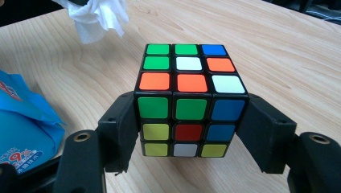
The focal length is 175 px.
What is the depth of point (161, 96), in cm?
7.7
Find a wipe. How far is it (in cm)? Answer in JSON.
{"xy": [96, 15], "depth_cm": 15.9}
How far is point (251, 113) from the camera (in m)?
0.077
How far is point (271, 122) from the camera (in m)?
0.065
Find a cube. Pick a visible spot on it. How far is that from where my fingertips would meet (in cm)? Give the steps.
Where the fingertips would meet: pixel (183, 109), depth ≈ 11.2 cm
Cube: pixel (189, 100), depth ≈ 7.8 cm
Ahead = object depth - fingertip depth = 7.8 - 11.2 = -3.4 cm
Right of the fingertips ≈ 0.0 cm
Down from the fingertips ≈ -0.7 cm
Distance = sqrt(ahead^2 + right^2 + down^2) = sqrt((-3.4)^2 + 0.0^2 + (-0.7)^2) = 3.5 cm
